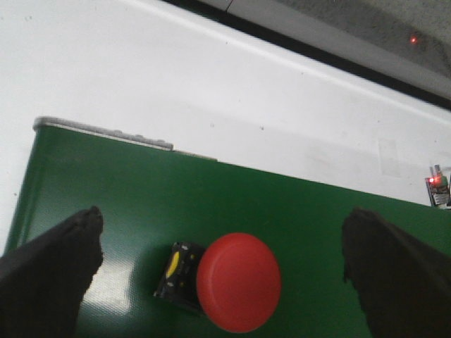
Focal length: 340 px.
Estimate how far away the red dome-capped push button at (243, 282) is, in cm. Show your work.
Actual span ≈ 3.8 cm
Opposite edges: (196, 282), (280, 282)
Span in pixels = 280 - 196 = 84 px
Depth = focal length · actual span / span in pixels = 340 · 3.8 / 84 = 15.4 cm
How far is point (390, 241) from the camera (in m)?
0.08
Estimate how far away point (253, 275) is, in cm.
15.3
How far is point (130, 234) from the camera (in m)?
0.20
